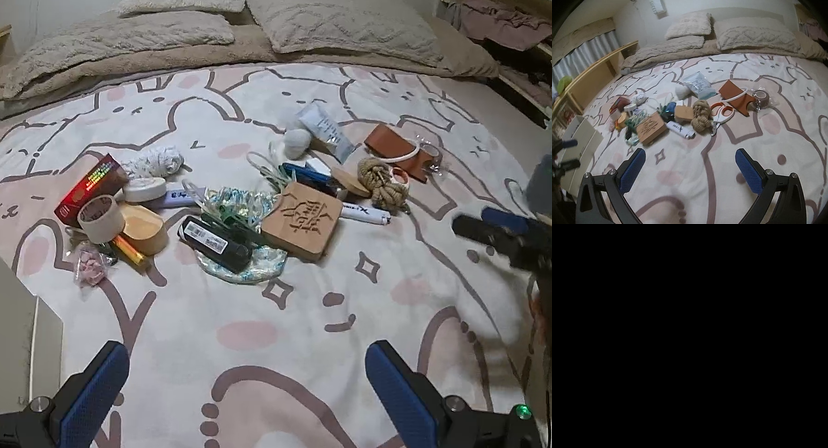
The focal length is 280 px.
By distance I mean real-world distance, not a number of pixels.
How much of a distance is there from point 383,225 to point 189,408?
0.267 m

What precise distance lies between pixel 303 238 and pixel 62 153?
43.4cm

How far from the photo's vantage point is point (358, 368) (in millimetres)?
197

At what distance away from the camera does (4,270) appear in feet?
0.426

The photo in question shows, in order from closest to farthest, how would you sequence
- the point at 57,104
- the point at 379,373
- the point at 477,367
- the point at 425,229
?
1. the point at 379,373
2. the point at 477,367
3. the point at 425,229
4. the point at 57,104

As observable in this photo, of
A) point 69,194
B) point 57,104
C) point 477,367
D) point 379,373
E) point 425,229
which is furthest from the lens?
point 57,104

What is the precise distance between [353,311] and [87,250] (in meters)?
0.263

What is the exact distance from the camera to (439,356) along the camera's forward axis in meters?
0.205

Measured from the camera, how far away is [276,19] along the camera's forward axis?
69.3 centimetres

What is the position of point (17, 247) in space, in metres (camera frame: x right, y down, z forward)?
(-0.330, 0.016, 0.253)

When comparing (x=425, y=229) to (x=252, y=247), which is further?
(x=425, y=229)

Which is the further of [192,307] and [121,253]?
[121,253]

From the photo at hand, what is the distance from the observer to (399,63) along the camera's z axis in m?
0.765

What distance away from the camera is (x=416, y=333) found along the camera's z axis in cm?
22.1

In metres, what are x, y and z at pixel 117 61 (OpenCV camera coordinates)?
(-0.386, -0.441, 0.565)

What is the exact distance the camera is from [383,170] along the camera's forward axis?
32.8 centimetres

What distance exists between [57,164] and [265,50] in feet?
1.963

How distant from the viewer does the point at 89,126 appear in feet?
1.436

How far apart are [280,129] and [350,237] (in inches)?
8.57

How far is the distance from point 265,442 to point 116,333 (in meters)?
0.153

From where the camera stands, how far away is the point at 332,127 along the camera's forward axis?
15.56 inches

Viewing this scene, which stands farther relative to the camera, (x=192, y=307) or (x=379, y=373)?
(x=192, y=307)

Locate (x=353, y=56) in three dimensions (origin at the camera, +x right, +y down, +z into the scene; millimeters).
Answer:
(249, -523, 745)
